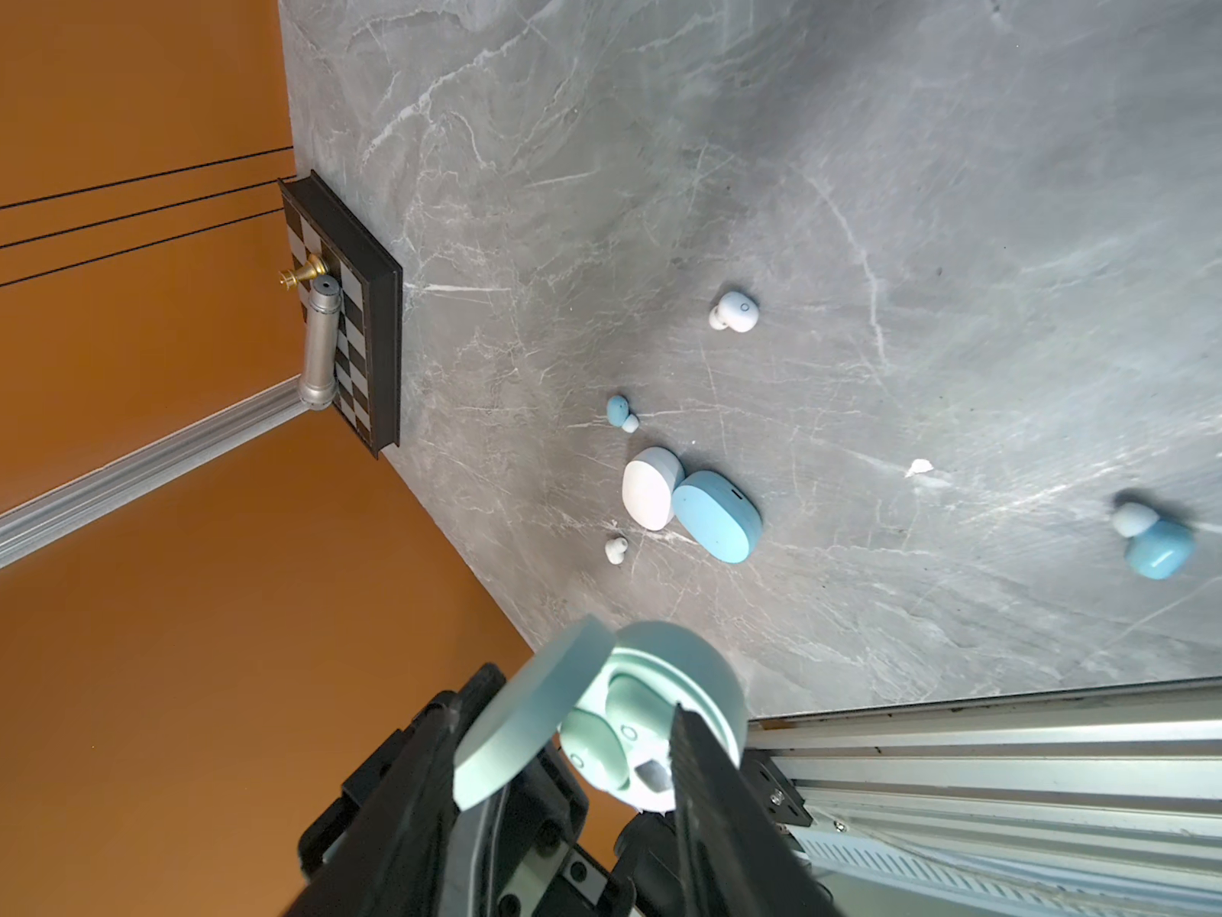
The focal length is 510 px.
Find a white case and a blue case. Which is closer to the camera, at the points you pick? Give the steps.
White case: pixel (651, 497), depth ≈ 36.2 cm
Blue case: pixel (716, 514), depth ≈ 32.7 cm
Comparison: 32.7 < 36.2
Closer to the camera: blue case
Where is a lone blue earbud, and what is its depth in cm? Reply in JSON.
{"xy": [1155, 544], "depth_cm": 19.1}
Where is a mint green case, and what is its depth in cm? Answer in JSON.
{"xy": [711, 675], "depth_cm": 11.5}
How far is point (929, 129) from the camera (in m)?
0.19
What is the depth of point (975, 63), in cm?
17.3
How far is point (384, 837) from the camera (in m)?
0.07
